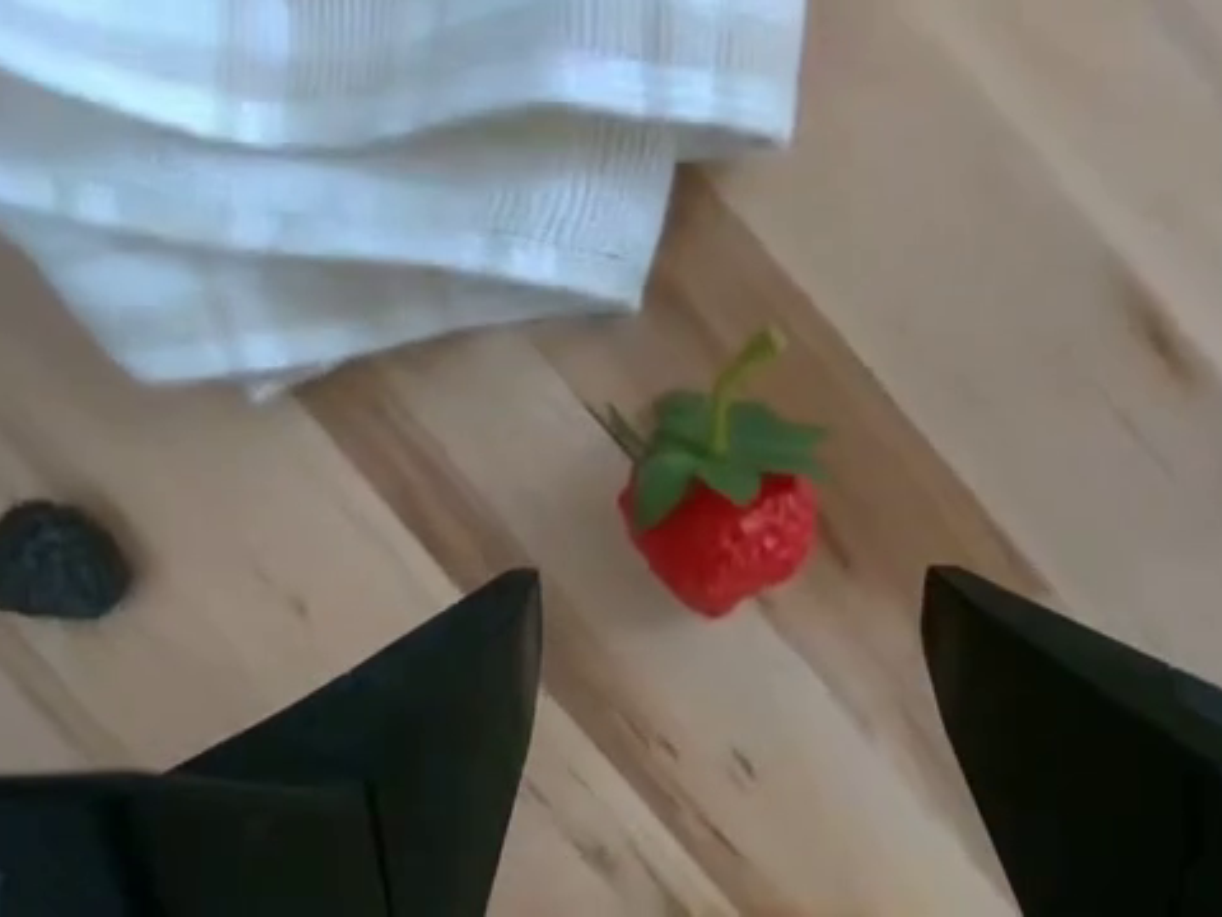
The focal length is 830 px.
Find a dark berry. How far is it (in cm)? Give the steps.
Position in the image: (49, 561)
Edge pixels: (39, 618), (63, 506)
Span in pixels = √((63 − 39)² + (618 − 506)²) = 115 px
Actual span ≈ 2.3 cm
Distance = focal length × actual span / span in pixels = 830 × 2.3 / 115 = 16.6 cm
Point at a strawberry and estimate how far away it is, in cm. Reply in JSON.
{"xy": [719, 520], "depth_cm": 12.5}
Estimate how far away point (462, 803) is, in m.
0.076
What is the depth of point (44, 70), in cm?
11.6
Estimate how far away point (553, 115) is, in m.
0.115
